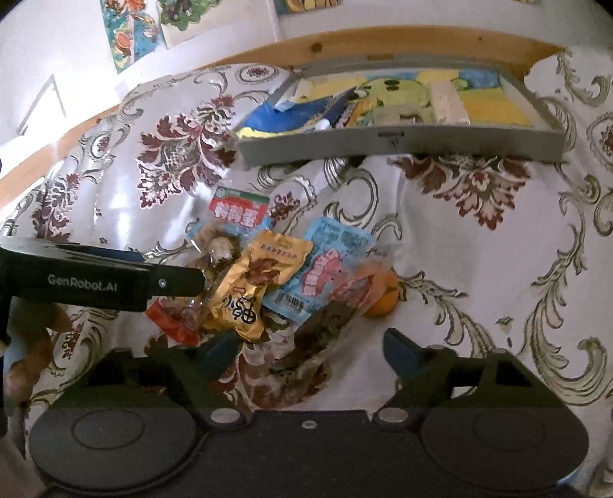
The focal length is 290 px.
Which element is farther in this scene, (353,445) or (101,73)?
(101,73)

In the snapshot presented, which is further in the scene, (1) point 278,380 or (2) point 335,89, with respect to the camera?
(2) point 335,89

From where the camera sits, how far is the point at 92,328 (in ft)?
0.596

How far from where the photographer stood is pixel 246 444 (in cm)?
4.6

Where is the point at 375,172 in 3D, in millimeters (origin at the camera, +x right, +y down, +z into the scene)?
(60, -84, 249)

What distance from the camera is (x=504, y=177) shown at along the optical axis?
201 mm

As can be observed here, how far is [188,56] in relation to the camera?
51.5 cm

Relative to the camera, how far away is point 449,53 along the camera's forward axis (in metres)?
0.331

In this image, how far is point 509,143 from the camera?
0.200 m

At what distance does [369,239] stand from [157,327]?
0.629 ft

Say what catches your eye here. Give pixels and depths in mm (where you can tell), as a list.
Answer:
- grey tray (402, 143): 242 mm
- light blue packet (326, 268): 217 mm
- gold packet (256, 285): 221 mm
- orange packet (379, 295): 173 mm
- clear quail-egg bag (226, 226)

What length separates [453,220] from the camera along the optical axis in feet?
0.691

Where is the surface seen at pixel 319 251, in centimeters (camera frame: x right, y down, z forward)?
(0.8, -1.0, 22.7)

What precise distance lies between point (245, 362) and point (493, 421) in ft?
0.576

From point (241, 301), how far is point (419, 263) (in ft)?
0.466

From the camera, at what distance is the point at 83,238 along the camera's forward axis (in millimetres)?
282

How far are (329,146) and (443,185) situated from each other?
0.384ft

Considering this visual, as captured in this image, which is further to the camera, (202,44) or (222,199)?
(202,44)
